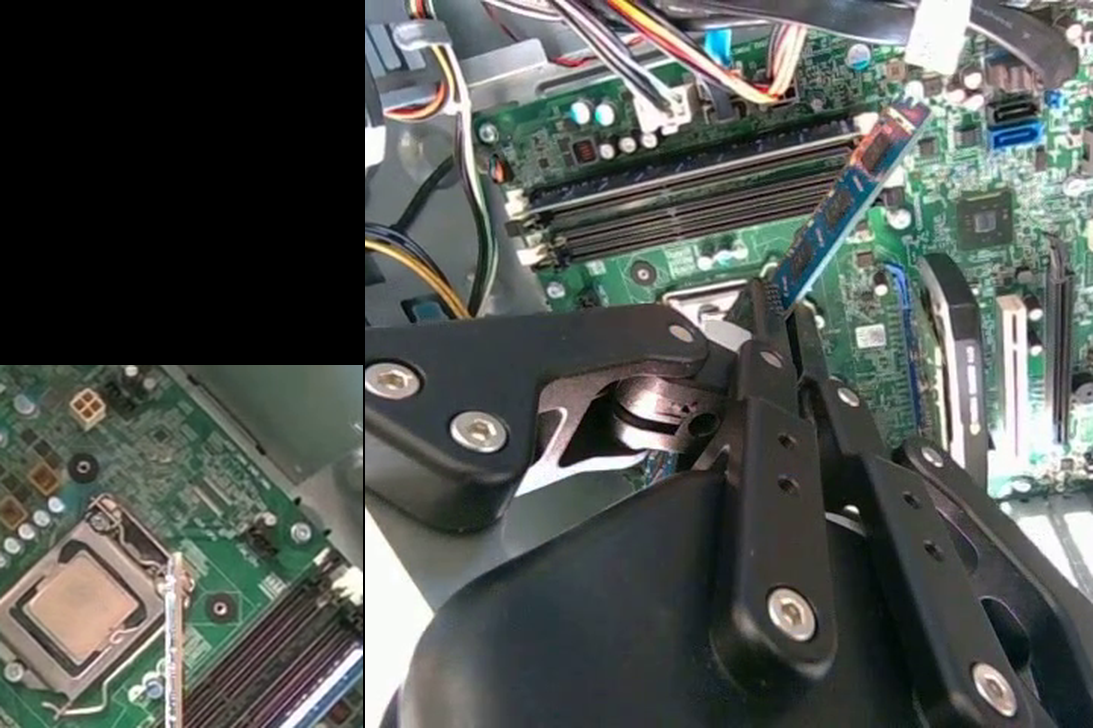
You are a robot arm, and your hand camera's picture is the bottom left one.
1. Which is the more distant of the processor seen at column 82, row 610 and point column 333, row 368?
processor seen at column 82, row 610
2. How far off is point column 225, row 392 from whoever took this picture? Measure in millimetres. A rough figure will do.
281
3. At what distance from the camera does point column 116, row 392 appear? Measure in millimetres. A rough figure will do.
272
